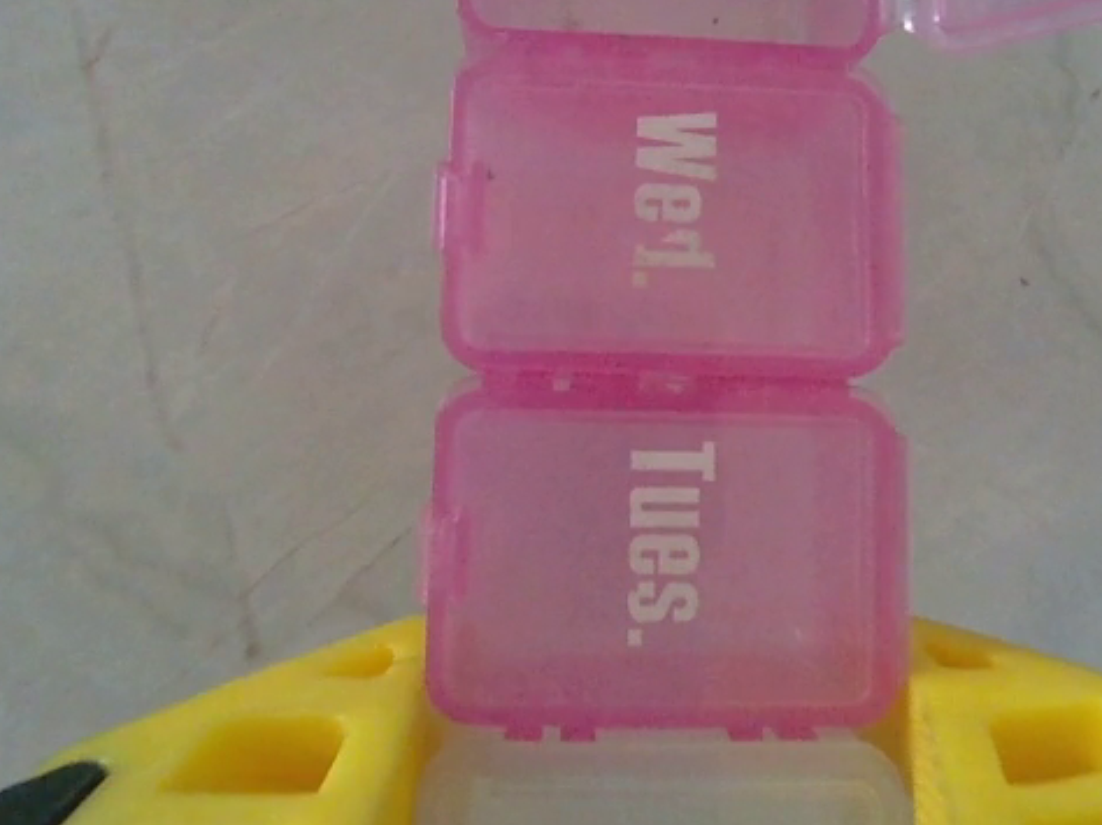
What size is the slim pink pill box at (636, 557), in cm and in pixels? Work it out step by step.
Physical size ≈ 3.9 cm
Edge pixels: (428, 557), (905, 557)
Apparent size = 905 − 428 = 477 px
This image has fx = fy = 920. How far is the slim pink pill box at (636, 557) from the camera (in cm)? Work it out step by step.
Depth = focal length × physical size / apparent size = 920 × 3.9 / 477 = 7.5 cm
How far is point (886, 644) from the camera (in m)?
0.074
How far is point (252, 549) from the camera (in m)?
0.147
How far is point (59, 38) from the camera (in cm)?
14.0
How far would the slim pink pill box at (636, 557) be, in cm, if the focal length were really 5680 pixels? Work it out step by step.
Depth = focal length × physical size / apparent size = 5680 × 3.9 / 477 = 46.4 cm
